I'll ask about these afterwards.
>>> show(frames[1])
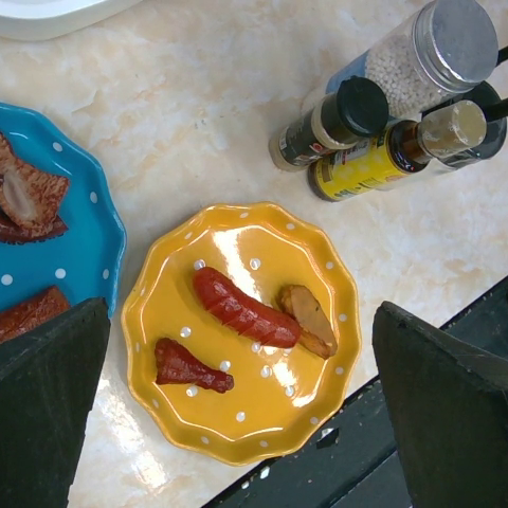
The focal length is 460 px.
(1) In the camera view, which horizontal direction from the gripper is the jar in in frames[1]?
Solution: Right
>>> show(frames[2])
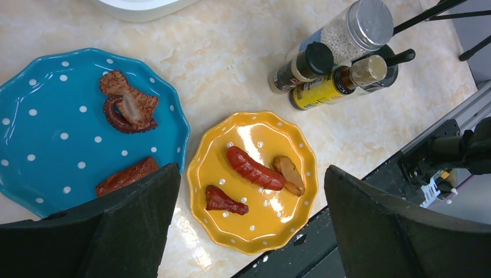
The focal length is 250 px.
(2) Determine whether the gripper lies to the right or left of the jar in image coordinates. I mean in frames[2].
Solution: Left
